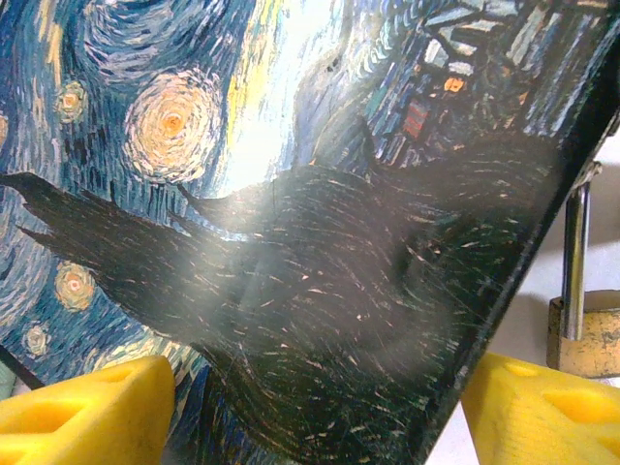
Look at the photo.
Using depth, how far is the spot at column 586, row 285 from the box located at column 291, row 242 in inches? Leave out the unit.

4.8

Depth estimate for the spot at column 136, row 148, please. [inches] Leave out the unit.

4.0

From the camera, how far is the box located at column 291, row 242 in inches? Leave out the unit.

3.4

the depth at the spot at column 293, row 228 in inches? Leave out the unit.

3.4

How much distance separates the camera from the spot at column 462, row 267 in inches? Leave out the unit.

2.9

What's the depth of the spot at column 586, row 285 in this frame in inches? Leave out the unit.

5.5

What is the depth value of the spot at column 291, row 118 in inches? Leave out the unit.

3.3

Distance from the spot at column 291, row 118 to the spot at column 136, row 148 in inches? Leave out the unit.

1.8

